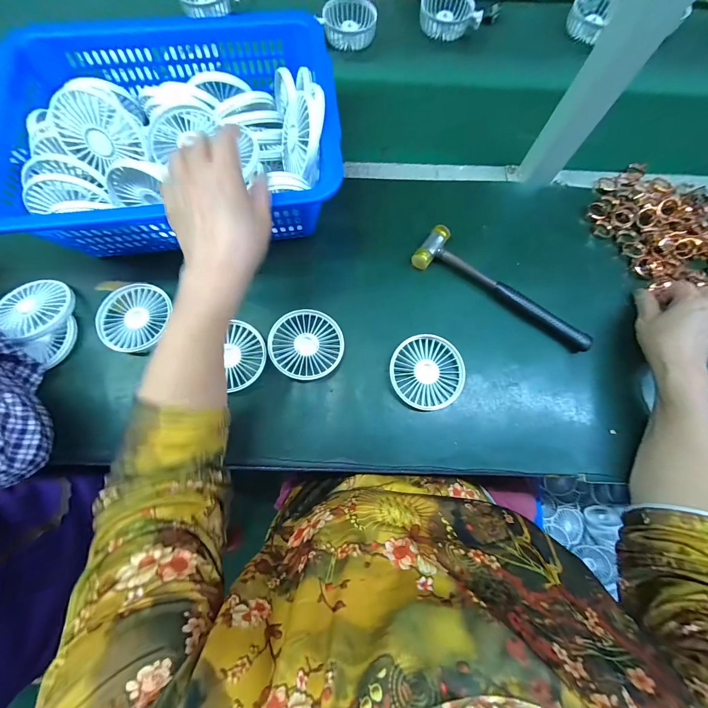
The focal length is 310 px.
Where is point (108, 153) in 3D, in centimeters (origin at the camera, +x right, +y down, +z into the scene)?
(-26.5, -21.6, 33.3)

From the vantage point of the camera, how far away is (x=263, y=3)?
56.5cm

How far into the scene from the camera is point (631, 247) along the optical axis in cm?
41.4

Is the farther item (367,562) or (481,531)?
(481,531)

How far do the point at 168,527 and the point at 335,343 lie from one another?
24.0cm

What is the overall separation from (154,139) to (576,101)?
1.586 feet

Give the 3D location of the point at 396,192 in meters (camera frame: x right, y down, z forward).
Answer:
(0.061, -0.231, 0.441)

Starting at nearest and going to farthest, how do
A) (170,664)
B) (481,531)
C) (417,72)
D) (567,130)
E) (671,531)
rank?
(170,664), (481,531), (671,531), (567,130), (417,72)

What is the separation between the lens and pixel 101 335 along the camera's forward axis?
1.240ft

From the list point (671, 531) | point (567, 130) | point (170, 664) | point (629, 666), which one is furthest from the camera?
point (567, 130)

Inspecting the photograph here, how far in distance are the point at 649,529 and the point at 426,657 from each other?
0.302 metres

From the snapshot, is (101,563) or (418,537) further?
(418,537)

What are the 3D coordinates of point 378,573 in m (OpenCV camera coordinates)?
(0.017, 0.152, 0.214)

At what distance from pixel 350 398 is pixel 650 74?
1.262 m

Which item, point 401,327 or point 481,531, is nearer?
point 481,531

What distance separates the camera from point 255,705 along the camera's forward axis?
14.7 centimetres

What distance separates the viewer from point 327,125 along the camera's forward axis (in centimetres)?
33.8

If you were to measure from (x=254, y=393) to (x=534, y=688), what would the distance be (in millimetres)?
324

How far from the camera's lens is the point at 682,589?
0.256 meters

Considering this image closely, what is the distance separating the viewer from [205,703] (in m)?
0.142

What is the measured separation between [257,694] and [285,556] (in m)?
0.095

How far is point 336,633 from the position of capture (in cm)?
17.2

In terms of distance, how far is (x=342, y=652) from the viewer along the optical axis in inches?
6.47
